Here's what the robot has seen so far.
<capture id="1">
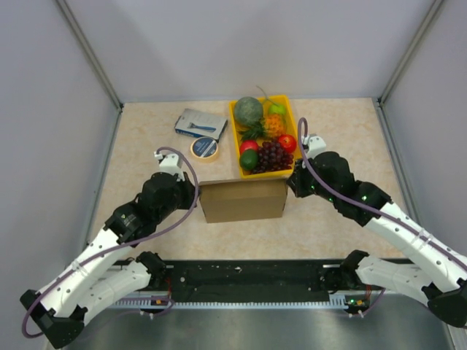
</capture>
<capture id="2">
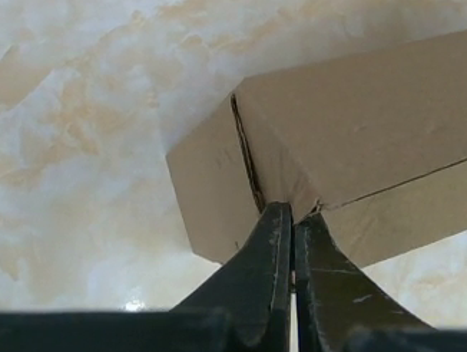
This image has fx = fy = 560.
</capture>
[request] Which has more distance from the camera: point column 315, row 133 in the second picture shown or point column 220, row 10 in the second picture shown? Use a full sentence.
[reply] Of point column 220, row 10 in the second picture shown and point column 315, row 133 in the second picture shown, the one with the larger depth is point column 220, row 10 in the second picture shown.
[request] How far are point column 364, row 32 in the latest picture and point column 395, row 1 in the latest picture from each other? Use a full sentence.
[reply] The estimated distance from point column 395, row 1 in the latest picture to point column 364, row 32 in the latest picture is 3.5cm.
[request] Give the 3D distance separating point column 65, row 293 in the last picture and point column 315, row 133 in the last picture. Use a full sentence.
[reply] The real-world distance between point column 65, row 293 in the last picture and point column 315, row 133 in the last picture is approximately 22.0cm.
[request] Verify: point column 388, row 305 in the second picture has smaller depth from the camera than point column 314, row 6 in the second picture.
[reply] Yes.
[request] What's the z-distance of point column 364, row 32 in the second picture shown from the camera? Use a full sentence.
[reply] Point column 364, row 32 in the second picture shown is at a depth of 37.2cm.
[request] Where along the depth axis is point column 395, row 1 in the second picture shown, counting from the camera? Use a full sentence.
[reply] The range from the camera to point column 395, row 1 in the second picture shown is 37.8cm.
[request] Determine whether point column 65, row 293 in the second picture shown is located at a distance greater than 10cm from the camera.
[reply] Yes.
